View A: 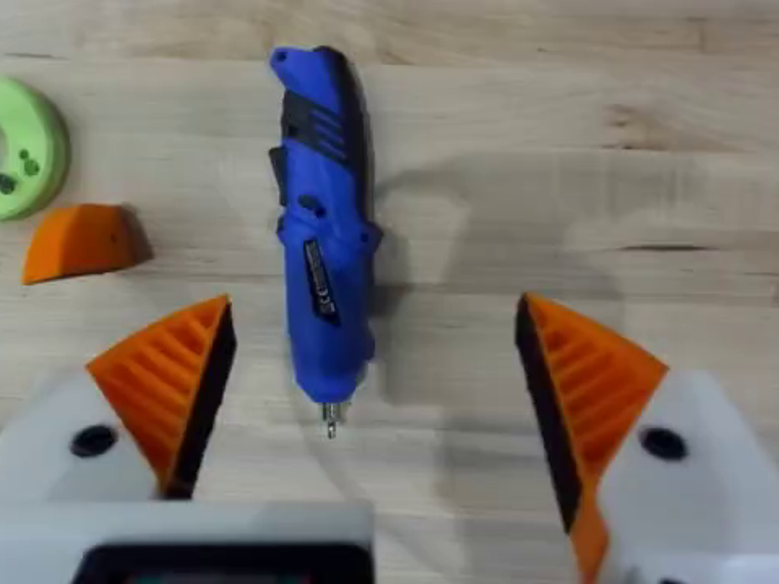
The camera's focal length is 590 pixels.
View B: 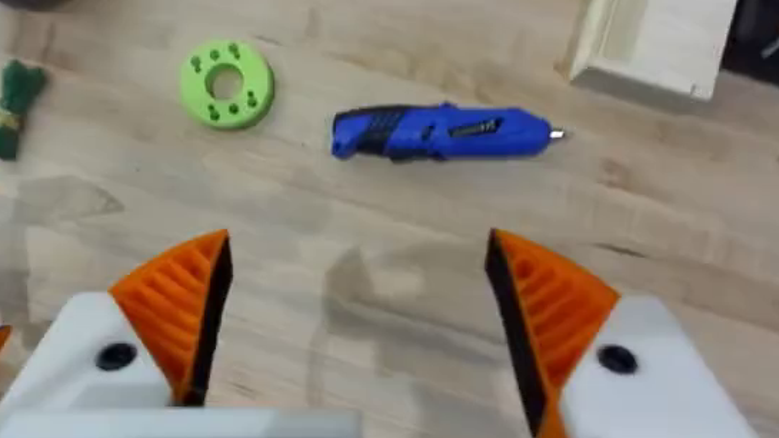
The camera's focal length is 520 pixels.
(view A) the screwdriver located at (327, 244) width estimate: 60 millimetres
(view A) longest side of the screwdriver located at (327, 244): 202 millimetres
